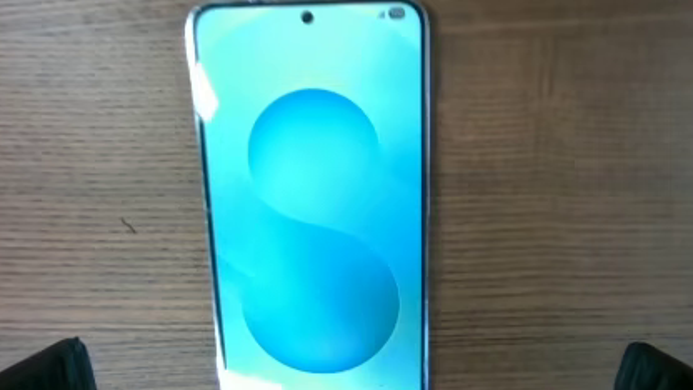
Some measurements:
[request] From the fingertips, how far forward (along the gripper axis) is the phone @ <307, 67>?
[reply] Around 3.4 inches to go.
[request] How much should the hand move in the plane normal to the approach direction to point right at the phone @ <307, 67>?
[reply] You'd move 0.6 inches to the left and 1.2 inches up.
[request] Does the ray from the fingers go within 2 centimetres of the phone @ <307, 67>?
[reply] nope
